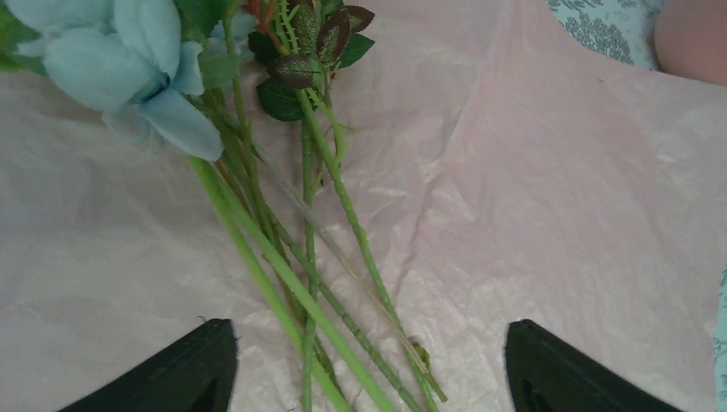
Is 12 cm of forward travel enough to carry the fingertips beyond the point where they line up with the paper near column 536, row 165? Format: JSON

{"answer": false}

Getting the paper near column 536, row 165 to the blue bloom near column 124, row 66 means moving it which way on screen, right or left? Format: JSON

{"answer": "left"}

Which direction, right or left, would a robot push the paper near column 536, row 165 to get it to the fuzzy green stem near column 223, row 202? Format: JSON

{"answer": "left"}

